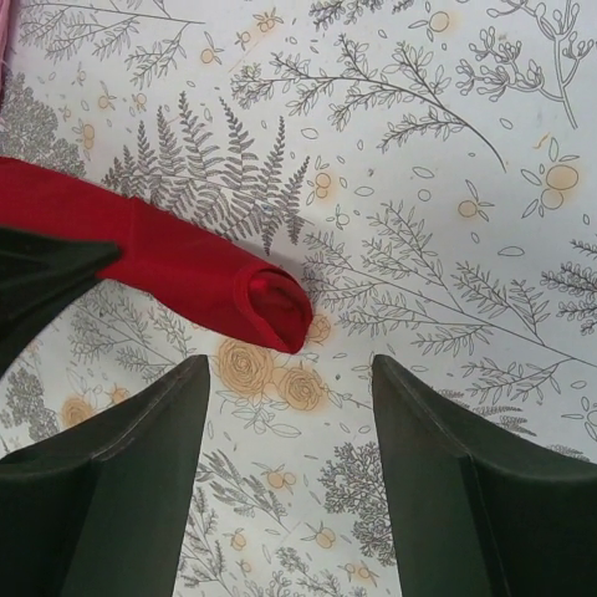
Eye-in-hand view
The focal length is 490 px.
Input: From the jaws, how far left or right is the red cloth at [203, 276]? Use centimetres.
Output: 4.9 centimetres to the left
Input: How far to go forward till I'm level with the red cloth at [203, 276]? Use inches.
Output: 4.1 inches
